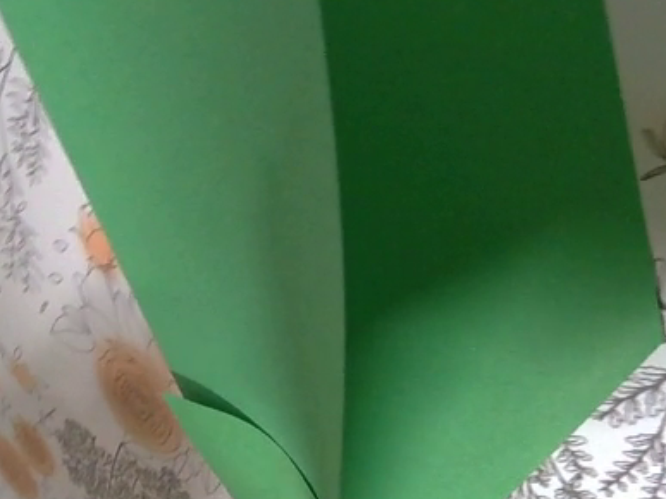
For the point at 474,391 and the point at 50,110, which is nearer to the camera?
the point at 474,391

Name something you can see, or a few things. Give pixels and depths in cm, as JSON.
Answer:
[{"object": "green paper", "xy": [369, 171], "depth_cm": 11.6}]

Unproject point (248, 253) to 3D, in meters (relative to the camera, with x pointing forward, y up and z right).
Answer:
(0.139, -0.001, -0.017)

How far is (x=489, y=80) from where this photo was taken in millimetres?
102

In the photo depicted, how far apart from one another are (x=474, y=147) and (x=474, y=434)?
55 mm

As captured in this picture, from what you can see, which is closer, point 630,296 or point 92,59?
point 630,296

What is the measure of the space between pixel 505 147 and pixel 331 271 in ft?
0.13

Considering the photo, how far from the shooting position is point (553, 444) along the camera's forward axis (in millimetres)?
123

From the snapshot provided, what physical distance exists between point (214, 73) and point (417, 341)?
6.3cm

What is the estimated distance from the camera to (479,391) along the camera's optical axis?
0.398 feet

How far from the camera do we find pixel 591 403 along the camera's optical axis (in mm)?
115

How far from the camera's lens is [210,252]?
0.15 metres

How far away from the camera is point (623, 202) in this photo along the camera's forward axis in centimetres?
10.0

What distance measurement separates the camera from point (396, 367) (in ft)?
0.41

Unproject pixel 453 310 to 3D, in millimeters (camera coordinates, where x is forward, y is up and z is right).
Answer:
(117, -11, 21)

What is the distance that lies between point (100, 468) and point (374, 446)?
158mm

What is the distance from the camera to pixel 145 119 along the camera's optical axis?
0.14 m

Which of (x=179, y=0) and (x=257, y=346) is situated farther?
(x=257, y=346)
